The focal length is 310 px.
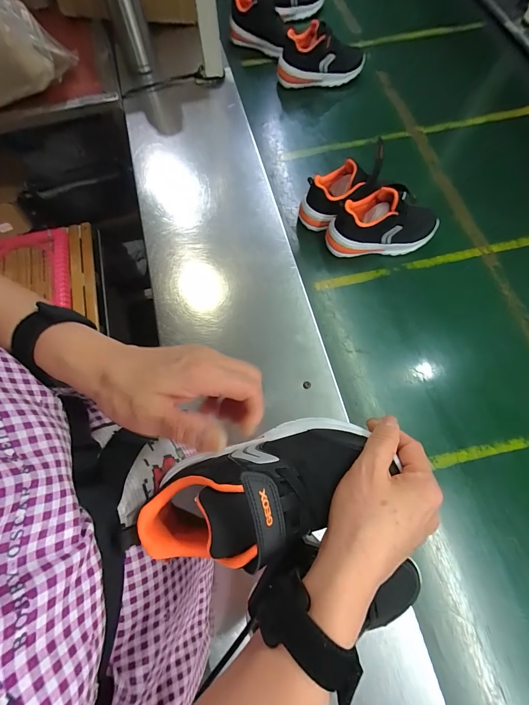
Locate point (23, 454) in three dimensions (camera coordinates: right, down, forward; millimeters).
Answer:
(-139, 58, 177)

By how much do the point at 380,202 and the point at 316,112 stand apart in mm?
420

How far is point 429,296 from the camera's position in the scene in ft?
1.878

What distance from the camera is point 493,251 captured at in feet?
2.014

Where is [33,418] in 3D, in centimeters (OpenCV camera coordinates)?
(-14.4, 4.1, 19.3)

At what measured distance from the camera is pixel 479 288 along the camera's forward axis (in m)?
0.579

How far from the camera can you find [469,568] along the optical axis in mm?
430

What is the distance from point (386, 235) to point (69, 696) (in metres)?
0.654

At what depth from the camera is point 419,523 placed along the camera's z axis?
0.199 metres

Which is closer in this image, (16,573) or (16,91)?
(16,573)

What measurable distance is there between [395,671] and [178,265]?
0.660m

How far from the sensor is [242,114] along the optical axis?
0.687 metres

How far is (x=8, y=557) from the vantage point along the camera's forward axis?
0.503 feet

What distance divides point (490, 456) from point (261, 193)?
612 millimetres

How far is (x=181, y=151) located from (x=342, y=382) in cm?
60.3

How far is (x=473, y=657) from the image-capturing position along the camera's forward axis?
1.307 ft

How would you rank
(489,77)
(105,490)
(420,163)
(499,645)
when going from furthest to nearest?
(489,77), (420,163), (499,645), (105,490)

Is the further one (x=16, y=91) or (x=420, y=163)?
(x=420, y=163)

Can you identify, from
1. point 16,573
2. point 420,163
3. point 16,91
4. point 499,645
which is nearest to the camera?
point 16,573

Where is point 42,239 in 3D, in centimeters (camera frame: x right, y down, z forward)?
(-59.0, -30.2, 82.2)

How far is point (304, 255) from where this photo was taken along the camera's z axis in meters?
0.658

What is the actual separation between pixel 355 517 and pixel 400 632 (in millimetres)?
345
